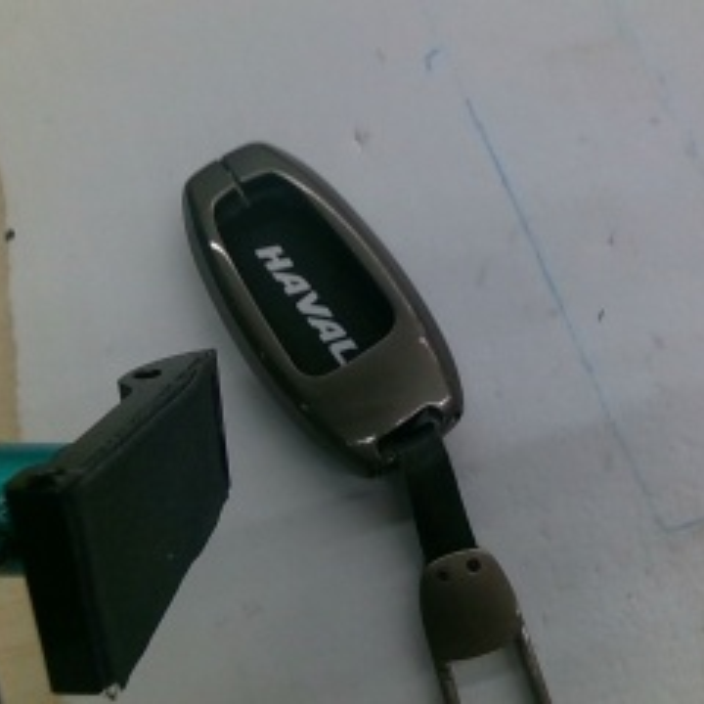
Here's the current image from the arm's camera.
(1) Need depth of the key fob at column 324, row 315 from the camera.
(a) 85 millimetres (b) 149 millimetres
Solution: b
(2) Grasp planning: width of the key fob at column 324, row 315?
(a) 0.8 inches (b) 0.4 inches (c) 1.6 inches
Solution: c
